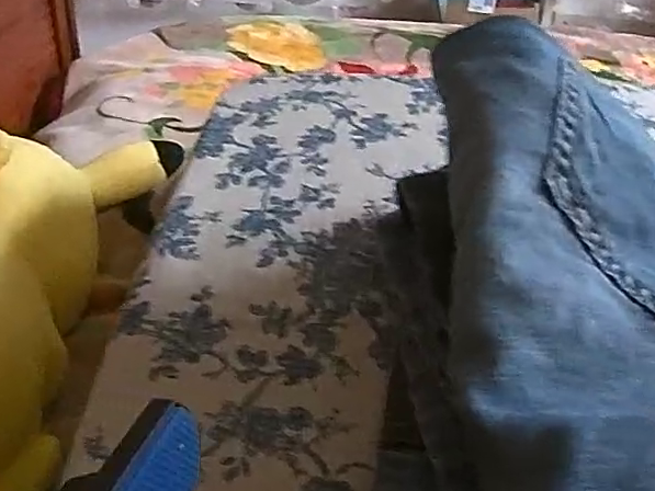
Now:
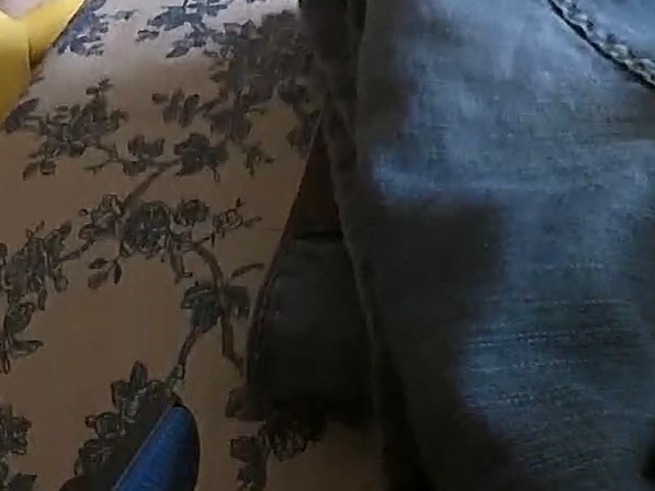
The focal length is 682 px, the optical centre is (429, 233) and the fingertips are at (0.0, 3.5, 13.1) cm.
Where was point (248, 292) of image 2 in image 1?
[352, 486]
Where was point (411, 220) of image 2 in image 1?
[509, 441]
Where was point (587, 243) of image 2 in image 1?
[628, 450]
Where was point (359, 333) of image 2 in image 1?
out of view
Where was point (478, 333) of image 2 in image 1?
out of view
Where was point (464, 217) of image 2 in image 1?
[546, 437]
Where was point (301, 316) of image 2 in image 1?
out of view
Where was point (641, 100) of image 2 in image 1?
out of view
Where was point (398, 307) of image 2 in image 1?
out of view
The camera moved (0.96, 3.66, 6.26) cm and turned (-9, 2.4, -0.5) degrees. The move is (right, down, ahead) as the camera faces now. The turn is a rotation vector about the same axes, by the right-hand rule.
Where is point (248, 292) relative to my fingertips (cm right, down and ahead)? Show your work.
In image 1: (352, 486)
Lens distortion: too large to triangulate
Depth ≈ 17.4 cm
Right of the camera = (x - centre x) × depth / focal length = (248 - 429) × 17.4 / 682 = -4.6 cm
Down from the camera = (y - centre y) × depth / focal length = (292 - 233) × 17.4 / 682 = 1.5 cm
Offset = (right, down, depth) - fingertips = (-4.6, 1.5, 17.4) - (0.0, 3.5, 13.1) = (-4.6, -2.0, 4.3) cm
Would the fingertips close on that exact spot? no
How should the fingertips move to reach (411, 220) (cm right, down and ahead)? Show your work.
In image 1: (509, 441)
Lens distortion: too large to triangulate
Depth ≈ 12.8 cm
Right of the camera = (x - centre x) × depth / focal length = (411 - 429) × 12.8 / 682 = -0.3 cm
Down from the camera = (y - centre y) × depth / focal length = (220 - 233) × 12.8 / 682 = -0.2 cm
Offset = (right, down, depth) - fingertips = (-0.3, -0.2, 12.8) - (0.0, 3.5, 13.1) = (-0.3, -3.7, -0.3) cm
Would the fingertips close on that exact spot? no
